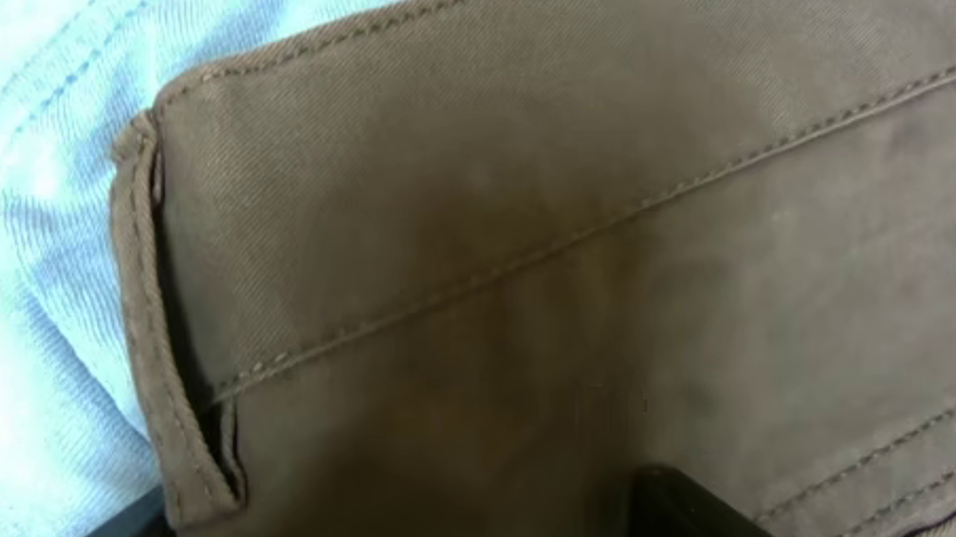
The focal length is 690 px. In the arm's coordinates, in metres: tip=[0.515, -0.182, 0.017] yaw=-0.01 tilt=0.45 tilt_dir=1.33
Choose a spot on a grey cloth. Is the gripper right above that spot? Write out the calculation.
Grey cloth: pixel (652, 201)
Spot straight below the gripper: (424, 497)
Error right in the picture ≈ 0.036 m
Error up in the picture ≈ 0.043 m
Picture right, in the arm's axes = (cos(yaw), sin(yaw)) = (cos(-0.01), sin(-0.01)) = (1.000, -0.010)
Picture up, in the arm's axes = (-sin(yaw), cos(yaw)) = (0.010, 1.000)
Move = error right · picture right + error up · picture up = 0.036 · (1.000, -0.010) + 0.043 · (0.010, 1.000) = (0.036, 0.043) m
Target = tip + move = (0.515, -0.182) + (0.036, 0.043) = (0.551, -0.139) m
Distance to move = √(0.036² + 0.043²) = 0.056 m
Lined up (within 0.02 m)? 0.056 ≥ 0.02, so no
